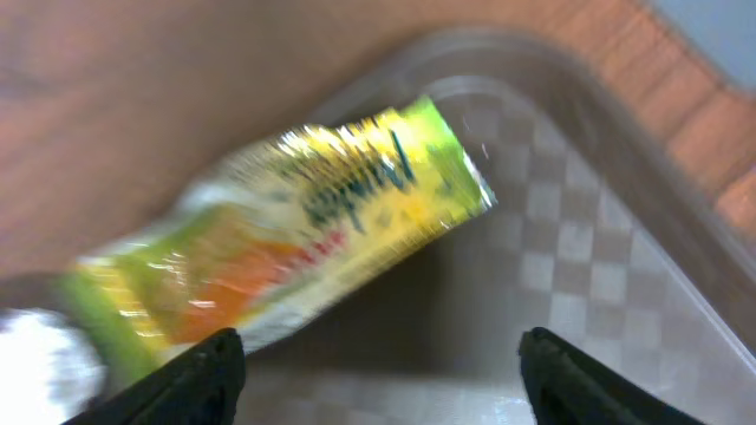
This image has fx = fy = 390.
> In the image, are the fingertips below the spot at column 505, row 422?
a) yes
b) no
b
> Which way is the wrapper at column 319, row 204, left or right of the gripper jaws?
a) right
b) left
b
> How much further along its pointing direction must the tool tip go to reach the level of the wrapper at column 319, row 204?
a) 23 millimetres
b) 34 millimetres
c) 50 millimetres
b
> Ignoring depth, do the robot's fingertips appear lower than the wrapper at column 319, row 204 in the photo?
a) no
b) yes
b
